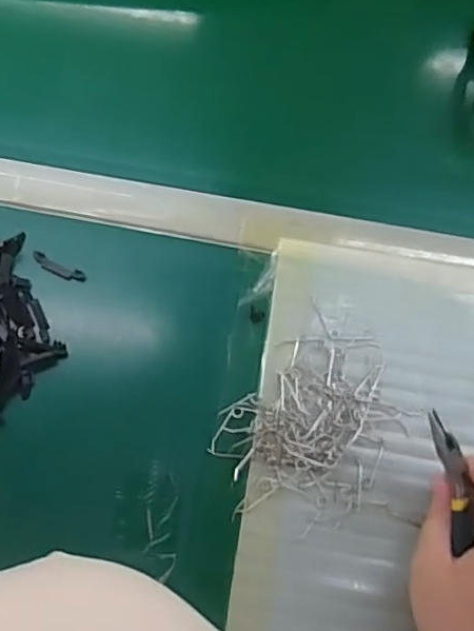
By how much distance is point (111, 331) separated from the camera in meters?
0.438

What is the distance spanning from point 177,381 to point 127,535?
10.7 centimetres

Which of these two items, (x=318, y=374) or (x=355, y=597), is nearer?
(x=355, y=597)

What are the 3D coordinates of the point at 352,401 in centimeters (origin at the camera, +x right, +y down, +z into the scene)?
(7.6, 5.9, 43.1)

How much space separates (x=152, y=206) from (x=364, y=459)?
240 mm

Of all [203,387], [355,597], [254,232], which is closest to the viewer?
[355,597]

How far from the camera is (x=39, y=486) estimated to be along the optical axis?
1.305 ft

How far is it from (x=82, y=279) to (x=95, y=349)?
0.055 metres

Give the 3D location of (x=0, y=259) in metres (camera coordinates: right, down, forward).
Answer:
(-0.178, -0.042, 0.433)

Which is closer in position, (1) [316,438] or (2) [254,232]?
(1) [316,438]

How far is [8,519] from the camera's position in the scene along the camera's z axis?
38.9 cm

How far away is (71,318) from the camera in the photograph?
0.434 metres

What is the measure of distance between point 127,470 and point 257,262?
178mm

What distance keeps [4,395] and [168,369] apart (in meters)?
0.116

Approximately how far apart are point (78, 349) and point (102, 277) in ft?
0.191

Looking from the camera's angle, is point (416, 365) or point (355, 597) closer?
point (355, 597)

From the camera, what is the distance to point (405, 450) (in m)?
0.431

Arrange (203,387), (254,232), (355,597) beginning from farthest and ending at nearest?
1. (254,232)
2. (203,387)
3. (355,597)

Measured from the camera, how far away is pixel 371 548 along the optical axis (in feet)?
1.314

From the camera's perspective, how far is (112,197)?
467 millimetres

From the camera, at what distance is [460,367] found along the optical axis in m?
0.453

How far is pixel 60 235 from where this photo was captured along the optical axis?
1.484ft

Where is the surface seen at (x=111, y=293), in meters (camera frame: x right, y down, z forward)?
(-0.096, -0.017, 0.447)
